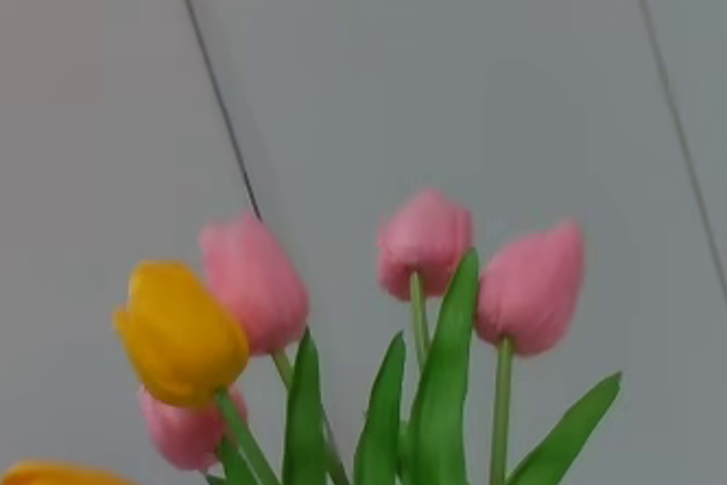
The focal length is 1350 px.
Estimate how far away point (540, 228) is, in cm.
75.3
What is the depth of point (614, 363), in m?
0.741
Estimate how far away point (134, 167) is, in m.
0.930
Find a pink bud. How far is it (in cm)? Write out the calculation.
Location: (529, 296)
Edges: (520, 355), (538, 231)
Apparent span = √((538 - 520)² + (355 - 231)²) = 125 px
Physical span ≈ 3.9 cm
Depth = focal length · physical span / apparent span = 1350 · 3.9 / 125 = 42.1 cm
